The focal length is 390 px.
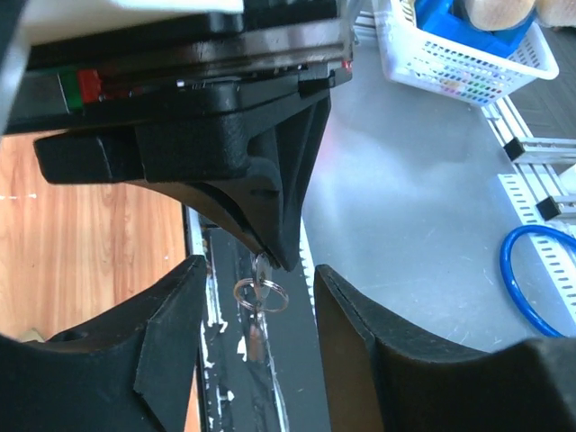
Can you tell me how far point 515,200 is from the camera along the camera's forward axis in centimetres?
59.4

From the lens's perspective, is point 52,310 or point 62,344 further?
point 52,310

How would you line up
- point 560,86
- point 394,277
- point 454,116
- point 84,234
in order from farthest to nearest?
point 560,86
point 454,116
point 394,277
point 84,234

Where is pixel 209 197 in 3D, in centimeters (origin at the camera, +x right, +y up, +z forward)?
(-2.5, 0.6, 12.1)

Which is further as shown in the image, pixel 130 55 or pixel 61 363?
pixel 130 55

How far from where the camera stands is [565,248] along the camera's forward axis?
0.580 meters

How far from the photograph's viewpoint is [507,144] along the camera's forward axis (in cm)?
64.4

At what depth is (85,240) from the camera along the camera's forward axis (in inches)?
14.34

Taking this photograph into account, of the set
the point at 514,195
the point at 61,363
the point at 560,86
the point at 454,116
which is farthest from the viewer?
the point at 560,86

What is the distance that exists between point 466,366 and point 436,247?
1.591 feet

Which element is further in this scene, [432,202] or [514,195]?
[514,195]

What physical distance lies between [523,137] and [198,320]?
0.661m

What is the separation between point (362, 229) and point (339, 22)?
1.382 feet

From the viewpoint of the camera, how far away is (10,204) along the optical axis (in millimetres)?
357

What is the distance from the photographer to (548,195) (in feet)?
2.042

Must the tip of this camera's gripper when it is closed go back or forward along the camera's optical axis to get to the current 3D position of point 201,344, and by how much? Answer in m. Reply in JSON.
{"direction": "forward", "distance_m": 0.205}

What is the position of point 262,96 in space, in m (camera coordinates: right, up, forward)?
(-0.005, 0.025, 0.080)

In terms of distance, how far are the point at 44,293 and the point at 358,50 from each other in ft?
1.920

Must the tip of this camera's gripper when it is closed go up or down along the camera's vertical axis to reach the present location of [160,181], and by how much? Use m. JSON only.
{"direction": "up", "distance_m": 0.027}

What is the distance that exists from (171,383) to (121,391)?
38mm

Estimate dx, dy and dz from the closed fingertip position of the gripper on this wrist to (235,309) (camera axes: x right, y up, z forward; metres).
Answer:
(-0.041, -0.072, 0.230)

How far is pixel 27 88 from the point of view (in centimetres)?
7.5

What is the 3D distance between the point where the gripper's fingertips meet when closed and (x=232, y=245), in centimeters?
26.9

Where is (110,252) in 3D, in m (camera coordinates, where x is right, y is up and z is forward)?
(-0.174, -0.036, 0.366)

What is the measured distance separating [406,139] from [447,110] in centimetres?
12.6

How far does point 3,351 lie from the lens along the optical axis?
3.6 centimetres

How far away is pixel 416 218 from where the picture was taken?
1.686 ft
